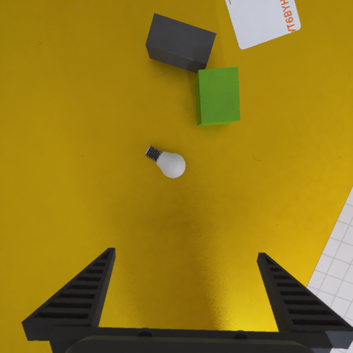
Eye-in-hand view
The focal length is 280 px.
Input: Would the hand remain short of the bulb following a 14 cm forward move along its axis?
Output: No.
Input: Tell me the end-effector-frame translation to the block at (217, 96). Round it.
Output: 2 cm right; 6 cm up; 9 cm forward.
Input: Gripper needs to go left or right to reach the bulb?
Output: Left.
